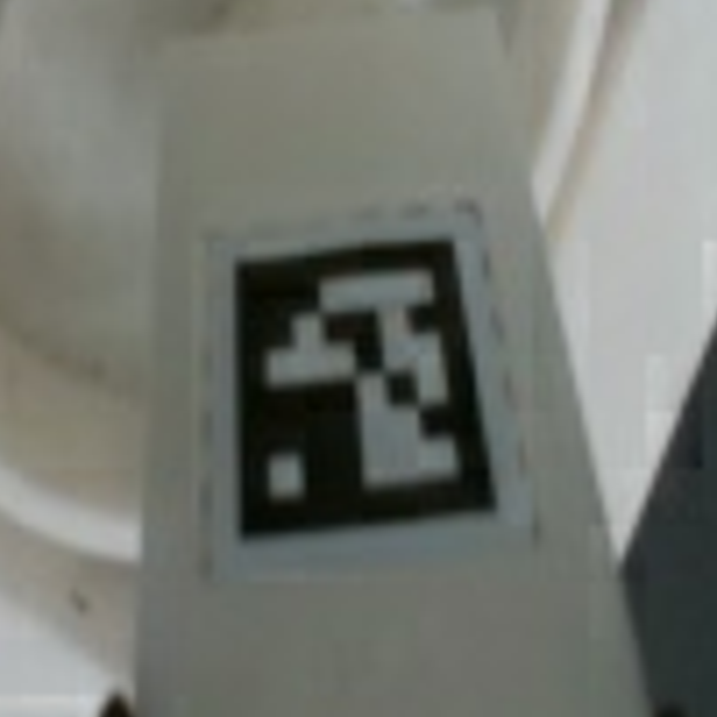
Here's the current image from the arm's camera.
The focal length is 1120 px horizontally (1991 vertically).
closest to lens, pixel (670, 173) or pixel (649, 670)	pixel (670, 173)
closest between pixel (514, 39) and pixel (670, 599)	pixel (514, 39)
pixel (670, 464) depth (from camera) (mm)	177
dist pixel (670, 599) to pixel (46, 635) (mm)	98
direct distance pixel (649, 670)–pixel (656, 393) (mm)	54
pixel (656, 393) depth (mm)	138
